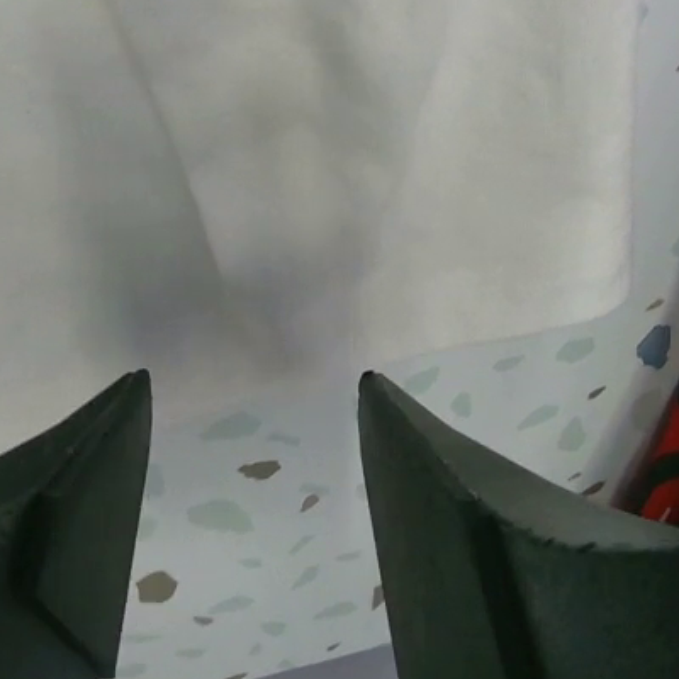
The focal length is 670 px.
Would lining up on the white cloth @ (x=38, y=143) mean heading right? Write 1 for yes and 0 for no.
0
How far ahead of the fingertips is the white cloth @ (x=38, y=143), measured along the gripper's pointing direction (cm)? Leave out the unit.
2.6
